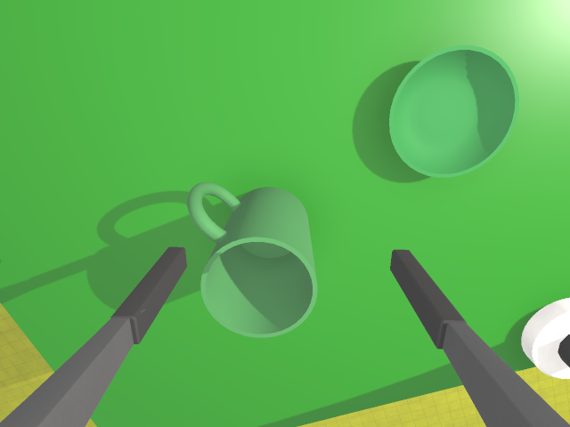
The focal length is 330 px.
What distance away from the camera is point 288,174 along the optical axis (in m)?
0.295

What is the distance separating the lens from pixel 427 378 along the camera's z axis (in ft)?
1.225

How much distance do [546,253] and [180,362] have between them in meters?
0.396

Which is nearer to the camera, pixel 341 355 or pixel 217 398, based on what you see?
pixel 341 355

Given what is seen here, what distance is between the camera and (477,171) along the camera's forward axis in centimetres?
29.2

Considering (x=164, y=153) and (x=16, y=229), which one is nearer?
(x=164, y=153)

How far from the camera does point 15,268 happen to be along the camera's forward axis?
0.333 meters

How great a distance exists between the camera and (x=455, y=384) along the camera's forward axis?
14.80 inches

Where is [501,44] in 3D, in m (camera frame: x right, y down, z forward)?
(0.169, -0.132, 0.257)

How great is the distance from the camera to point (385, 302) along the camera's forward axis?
34.0cm

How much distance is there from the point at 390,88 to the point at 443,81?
0.041m

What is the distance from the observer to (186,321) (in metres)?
0.352

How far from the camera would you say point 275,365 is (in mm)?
370

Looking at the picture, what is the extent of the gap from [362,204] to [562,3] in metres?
0.210

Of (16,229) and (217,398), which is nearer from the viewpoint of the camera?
(16,229)

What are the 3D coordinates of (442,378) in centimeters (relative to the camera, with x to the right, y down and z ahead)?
(17.8, 18.7, 37.3)

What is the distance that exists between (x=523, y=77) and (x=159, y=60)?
0.293 meters
